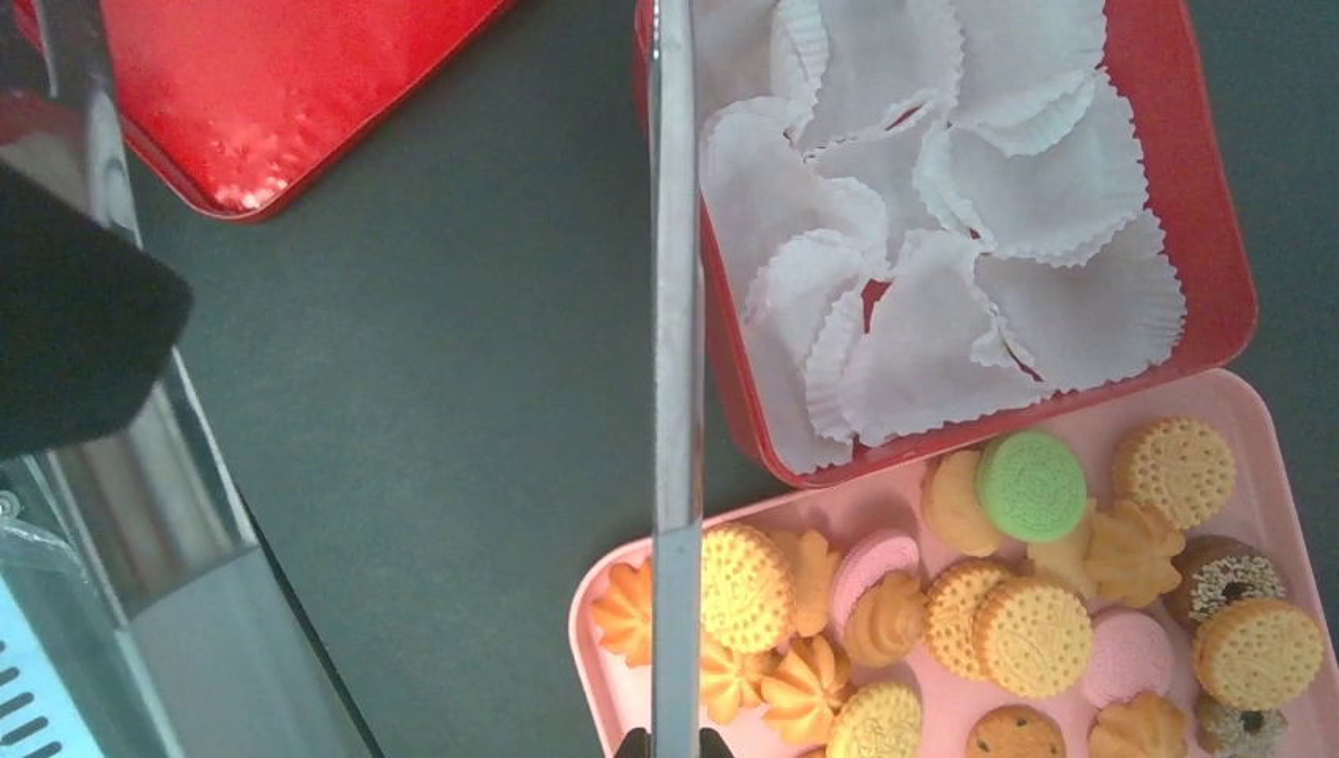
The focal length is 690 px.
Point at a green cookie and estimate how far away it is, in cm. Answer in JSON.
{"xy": [1030, 474], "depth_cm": 26.6}
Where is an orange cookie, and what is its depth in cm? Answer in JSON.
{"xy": [810, 561], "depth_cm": 26.7}
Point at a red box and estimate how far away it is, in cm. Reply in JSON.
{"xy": [1150, 62], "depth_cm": 24.9}
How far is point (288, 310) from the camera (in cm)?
26.9
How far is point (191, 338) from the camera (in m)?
0.267
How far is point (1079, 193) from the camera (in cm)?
27.0
